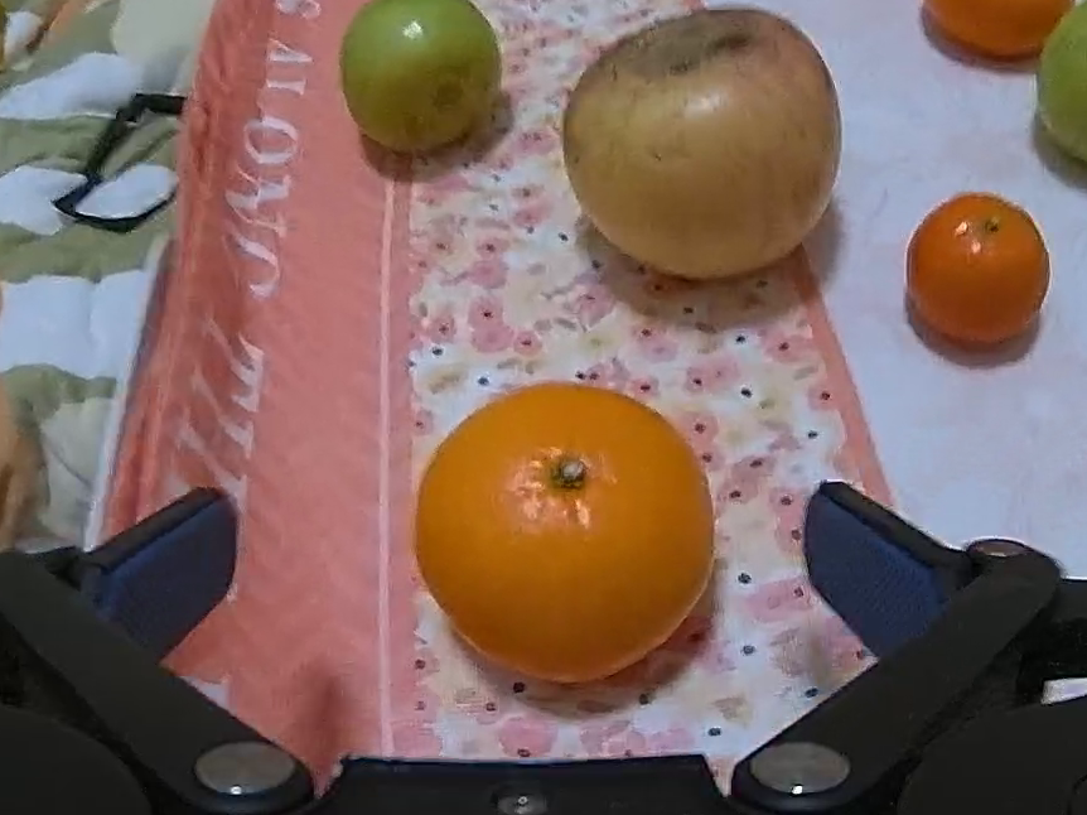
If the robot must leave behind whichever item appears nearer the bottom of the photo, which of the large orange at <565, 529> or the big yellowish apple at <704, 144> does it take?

The big yellowish apple.

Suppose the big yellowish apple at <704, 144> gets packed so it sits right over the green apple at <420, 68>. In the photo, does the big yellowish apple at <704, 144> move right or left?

Left.

